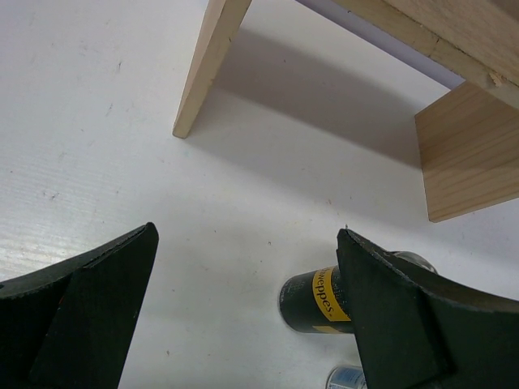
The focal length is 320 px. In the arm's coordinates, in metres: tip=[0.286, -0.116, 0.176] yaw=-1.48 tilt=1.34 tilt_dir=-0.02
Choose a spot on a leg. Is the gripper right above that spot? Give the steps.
Leg: pixel (467, 130)
Going straight down, the gripper lands at: (169, 284)
Error right in the picture ≈ 0.370 m
Error up in the picture ≈ 0.233 m
Picture right, in the arm's axes = (cos(yaw), sin(yaw)) = (cos(-1.48), sin(-1.48)) = (0.091, -0.996)
Picture up, in the arm's axes = (-sin(yaw), cos(yaw)) = (0.996, 0.091)
Move = error right × picture right + error up × picture up = 0.370 × (0.091, -0.996) + 0.233 × (0.996, 0.091) = (0.266, -0.347) m
New position = tip + move = (0.286, -0.116) + (0.266, -0.347) = (0.552, -0.463) m
Length of the move = √(0.266² + (-0.347)²) = 0.437 m
Lined up (within 0.02 m)? 0.437 ≥ 0.02, so no
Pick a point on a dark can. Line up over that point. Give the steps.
Dark can: pixel (312, 297)
Going straight down, the gripper lands at: (169, 284)
Error right in the picture ≈ 0.107 m
Error up in the picture ≈ -0.011 m
Picture right, in the arm's axes = (cos(yaw), sin(yaw)) = (cos(-1.48), sin(-1.48)) = (0.091, -0.996)
Picture up, in the arm's axes = (-sin(yaw), cos(yaw)) = (0.996, 0.091)
Move = error right × picture right + error up × picture up = 0.107 × (0.091, -0.996) + (-0.011) × (0.996, 0.091) = (-0.001, -0.108) m
New position = tip + move = (0.286, -0.116) + (-0.001, -0.108) = (0.285, -0.224) m
Length of the move = √((-0.001)² + (-0.108)²) = 0.108 m
Lined up already (within 0.02 m)? 0.108 ≥ 0.02, so no
